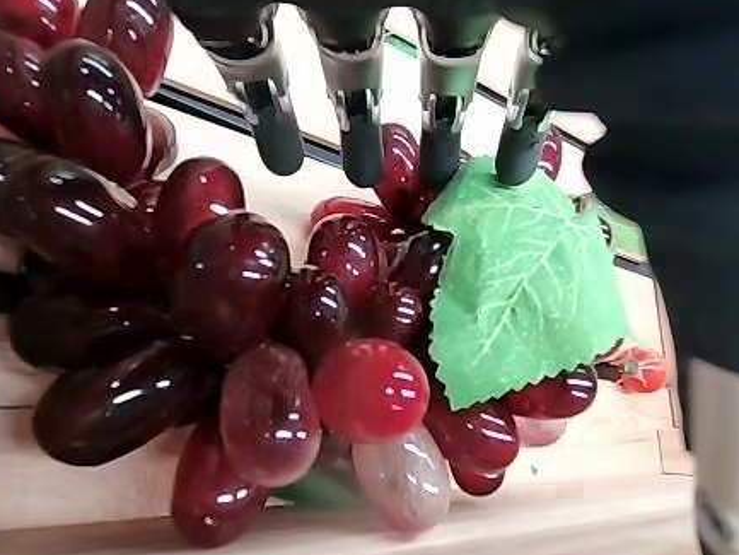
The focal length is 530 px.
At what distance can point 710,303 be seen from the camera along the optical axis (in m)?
0.062

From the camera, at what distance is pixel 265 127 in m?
0.137

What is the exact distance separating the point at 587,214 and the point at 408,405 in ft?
0.248

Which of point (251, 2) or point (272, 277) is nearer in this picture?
point (251, 2)

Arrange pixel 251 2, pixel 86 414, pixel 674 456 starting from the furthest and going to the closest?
pixel 674 456 > pixel 86 414 > pixel 251 2

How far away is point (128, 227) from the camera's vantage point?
0.430ft

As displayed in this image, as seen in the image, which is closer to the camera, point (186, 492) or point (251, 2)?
point (251, 2)

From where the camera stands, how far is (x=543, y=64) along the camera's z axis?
0.062 metres

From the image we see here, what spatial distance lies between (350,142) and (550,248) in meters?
0.059

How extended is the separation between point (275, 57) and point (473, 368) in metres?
0.084

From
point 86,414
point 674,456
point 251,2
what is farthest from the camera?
point 674,456

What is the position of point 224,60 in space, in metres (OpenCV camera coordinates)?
(-0.029, -0.043, 0.119)

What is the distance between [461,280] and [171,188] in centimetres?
7.3

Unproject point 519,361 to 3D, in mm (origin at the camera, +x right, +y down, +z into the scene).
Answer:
(39, 21, 133)

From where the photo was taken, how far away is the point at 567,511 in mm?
173

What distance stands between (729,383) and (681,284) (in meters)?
0.015

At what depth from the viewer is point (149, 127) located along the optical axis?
0.151m

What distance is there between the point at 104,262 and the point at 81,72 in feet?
0.139

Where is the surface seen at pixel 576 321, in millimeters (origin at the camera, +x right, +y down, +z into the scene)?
(53, 11, 133)

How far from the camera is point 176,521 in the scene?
122mm

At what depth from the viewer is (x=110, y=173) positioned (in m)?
0.144

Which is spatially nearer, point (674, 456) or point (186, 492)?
point (186, 492)

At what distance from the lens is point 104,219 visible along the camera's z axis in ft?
0.416
